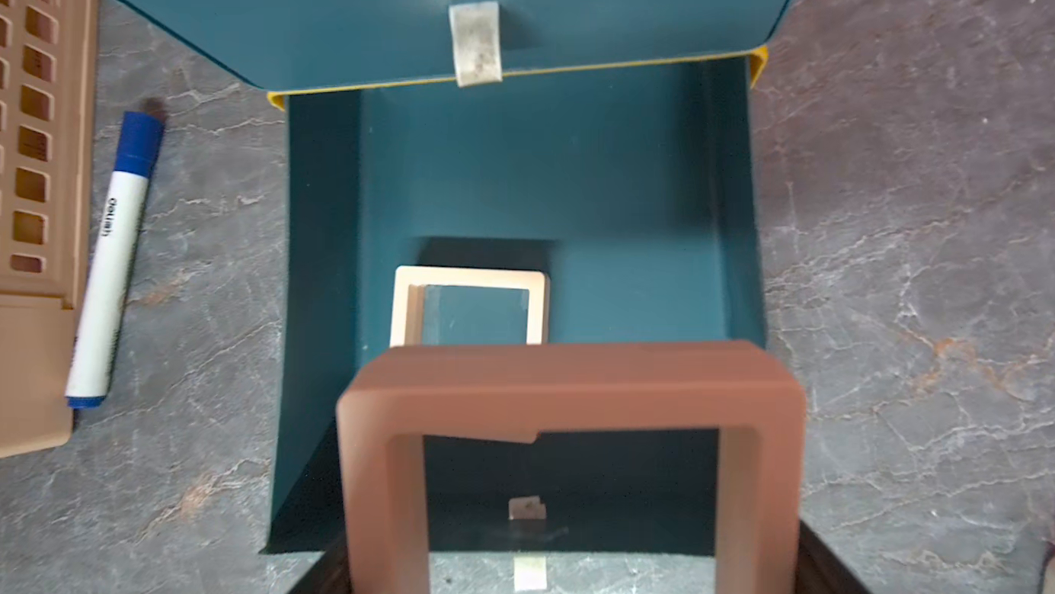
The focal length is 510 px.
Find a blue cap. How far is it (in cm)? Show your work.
Pixel: (141, 133)
Endpoints: (133, 173), (145, 113)
Size in pixels = sqrt((145 - 133)^2 + (173 - 113)^2) = 61 px
True size: about 3.1 cm
Depth = focal length * true size / size in pixels = 510 * 3.1 / 61 = 25.9 cm
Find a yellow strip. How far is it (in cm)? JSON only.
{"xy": [756, 54], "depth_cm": 18.2}
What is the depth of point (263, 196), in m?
0.274
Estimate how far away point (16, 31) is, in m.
0.260
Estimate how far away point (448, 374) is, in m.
0.077
